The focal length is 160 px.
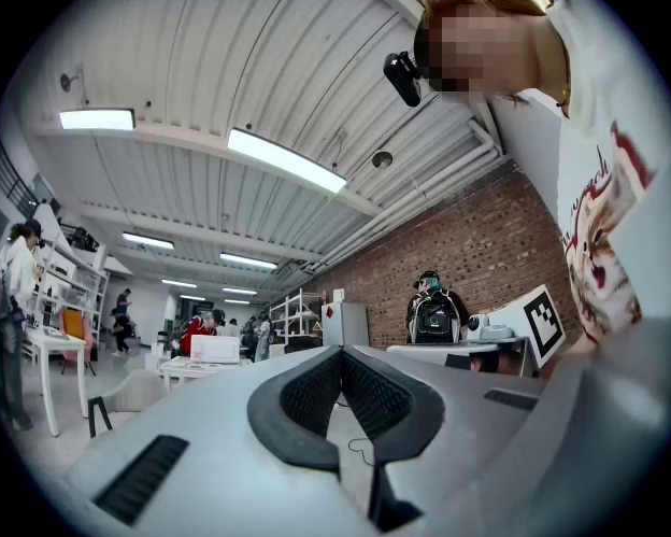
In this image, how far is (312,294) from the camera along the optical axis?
3.614m

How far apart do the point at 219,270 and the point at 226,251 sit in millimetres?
1216

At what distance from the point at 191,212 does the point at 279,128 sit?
214.6 centimetres

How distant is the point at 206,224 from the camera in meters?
2.542

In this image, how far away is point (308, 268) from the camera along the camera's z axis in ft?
13.041

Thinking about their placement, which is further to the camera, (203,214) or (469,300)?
(203,214)

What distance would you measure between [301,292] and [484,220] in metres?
3.383

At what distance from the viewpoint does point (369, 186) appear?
2127 millimetres

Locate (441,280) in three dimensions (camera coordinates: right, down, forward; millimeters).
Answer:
(1285, 147, 1752)

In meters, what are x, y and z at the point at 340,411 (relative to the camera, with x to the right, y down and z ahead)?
(0.054, 1.934, 1.770)

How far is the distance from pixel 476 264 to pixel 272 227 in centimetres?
317.6

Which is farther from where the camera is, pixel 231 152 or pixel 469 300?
pixel 469 300

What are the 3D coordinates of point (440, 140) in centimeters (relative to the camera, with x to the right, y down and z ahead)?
(120.3, -148.3, 136.6)

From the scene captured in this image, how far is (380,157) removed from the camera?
1329 millimetres

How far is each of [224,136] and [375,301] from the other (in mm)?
3001

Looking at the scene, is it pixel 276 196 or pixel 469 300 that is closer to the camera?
pixel 469 300

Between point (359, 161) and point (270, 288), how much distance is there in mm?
5099

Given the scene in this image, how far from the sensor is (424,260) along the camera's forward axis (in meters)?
1.982

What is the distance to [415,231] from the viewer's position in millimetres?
2150

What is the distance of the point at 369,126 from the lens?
4.350 ft

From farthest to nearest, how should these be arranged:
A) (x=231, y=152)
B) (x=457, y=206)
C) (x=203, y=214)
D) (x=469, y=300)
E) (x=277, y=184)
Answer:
(x=203, y=214) > (x=277, y=184) > (x=457, y=206) > (x=469, y=300) > (x=231, y=152)

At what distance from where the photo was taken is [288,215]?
2637 millimetres

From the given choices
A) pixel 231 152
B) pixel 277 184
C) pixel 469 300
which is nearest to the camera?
pixel 231 152
